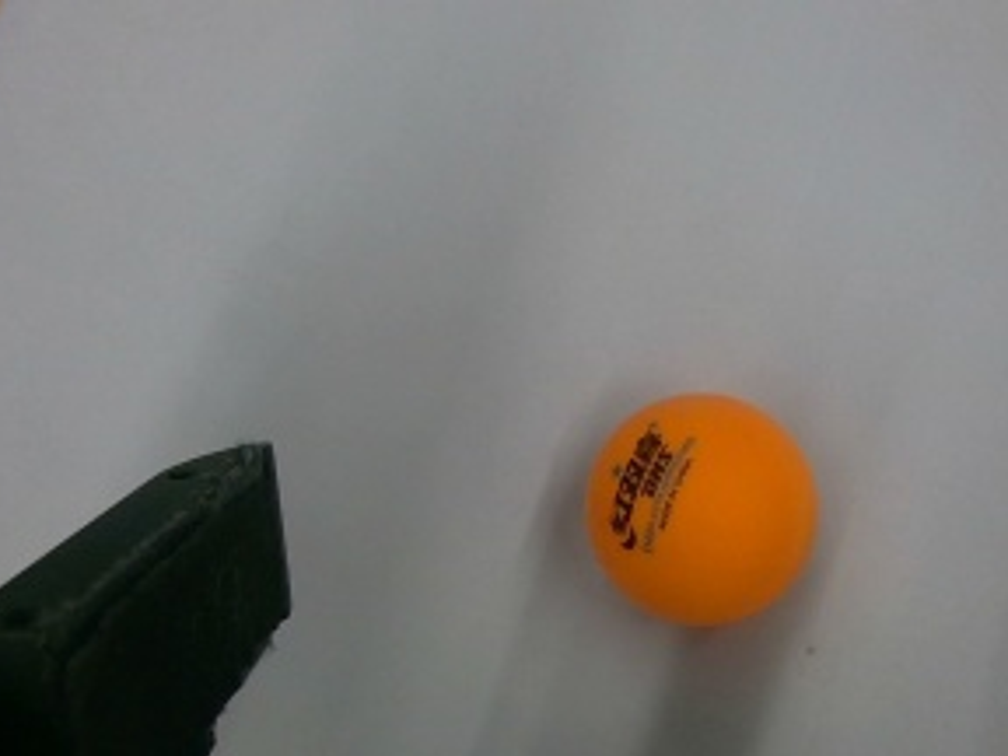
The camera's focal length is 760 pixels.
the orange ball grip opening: 3.9 cm
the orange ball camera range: 12.2 cm
